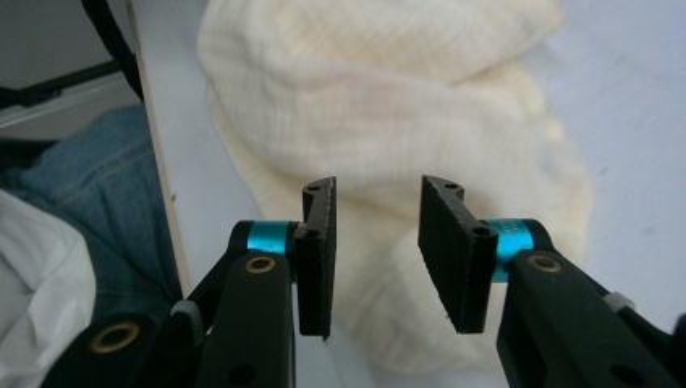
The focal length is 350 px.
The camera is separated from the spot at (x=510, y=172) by 7 inches.
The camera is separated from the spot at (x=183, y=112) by 9 inches.
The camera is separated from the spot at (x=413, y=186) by 7 inches.
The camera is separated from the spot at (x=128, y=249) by 12 inches.
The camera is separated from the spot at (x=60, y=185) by 12 inches.
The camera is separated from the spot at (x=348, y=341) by 5 inches.
